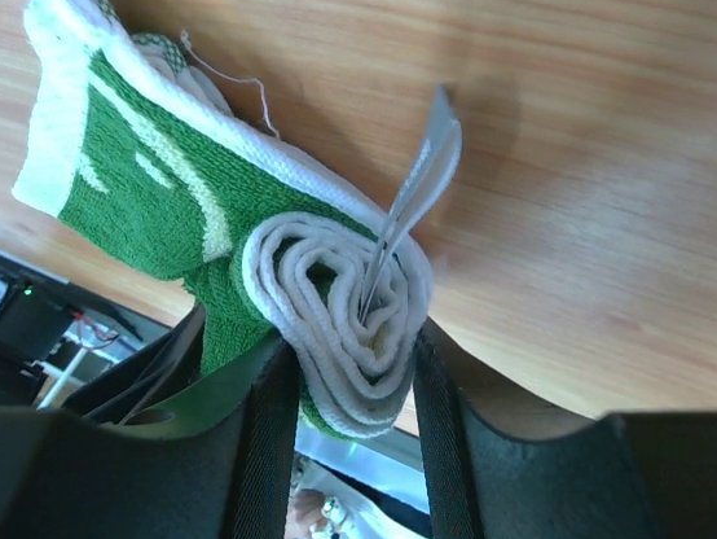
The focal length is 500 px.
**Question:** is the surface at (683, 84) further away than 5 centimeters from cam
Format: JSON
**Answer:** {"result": true}

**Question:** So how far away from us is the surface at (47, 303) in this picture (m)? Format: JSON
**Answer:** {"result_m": 0.483}

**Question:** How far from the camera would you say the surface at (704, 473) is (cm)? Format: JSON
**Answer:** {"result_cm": 3.1}

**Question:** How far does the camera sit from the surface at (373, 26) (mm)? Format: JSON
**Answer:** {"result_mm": 84}

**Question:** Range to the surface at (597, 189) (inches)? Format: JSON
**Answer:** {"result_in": 3.7}

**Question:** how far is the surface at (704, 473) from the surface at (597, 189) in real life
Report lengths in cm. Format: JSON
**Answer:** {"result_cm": 7.3}

